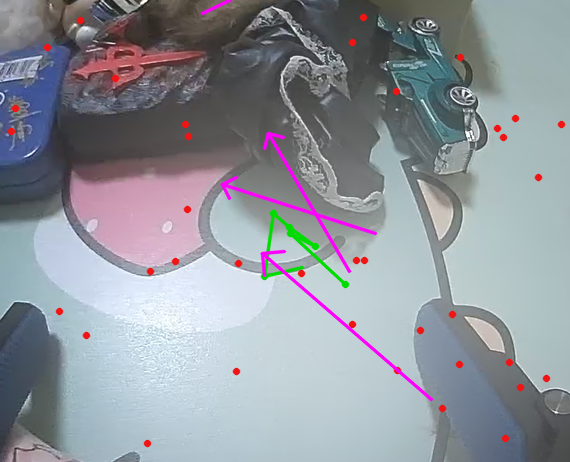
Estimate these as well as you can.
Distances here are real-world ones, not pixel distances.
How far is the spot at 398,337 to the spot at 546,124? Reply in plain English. From the spot at 398,337 to the spot at 546,124 it is 130 millimeters.
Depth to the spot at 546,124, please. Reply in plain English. Relative to the camera, the spot at 546,124 sits at a depth of 184 millimeters.
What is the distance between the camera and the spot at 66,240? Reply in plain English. Looking through the camera, the spot at 66,240 is about 138 millimeters away.
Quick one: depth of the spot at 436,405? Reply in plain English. In camera coordinates, the spot at 436,405 has a depth of 114 millimeters.
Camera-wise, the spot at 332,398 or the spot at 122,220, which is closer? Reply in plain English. Between the spot at 332,398 and the spot at 122,220, the one more in the foreground is the spot at 332,398.
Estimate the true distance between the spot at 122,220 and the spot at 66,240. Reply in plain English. A string stretched from the spot at 122,220 to the spot at 66,240 would measure 20 millimeters.
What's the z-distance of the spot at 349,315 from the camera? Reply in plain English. The spot at 349,315 has a depth from the camera of 132 millimeters.
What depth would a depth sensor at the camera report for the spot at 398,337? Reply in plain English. The camera depth at the spot at 398,337 is 127 millimeters.
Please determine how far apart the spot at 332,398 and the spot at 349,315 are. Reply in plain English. The estimated distance from the spot at 349,315 to the spot at 332,398 is 25 millimeters.
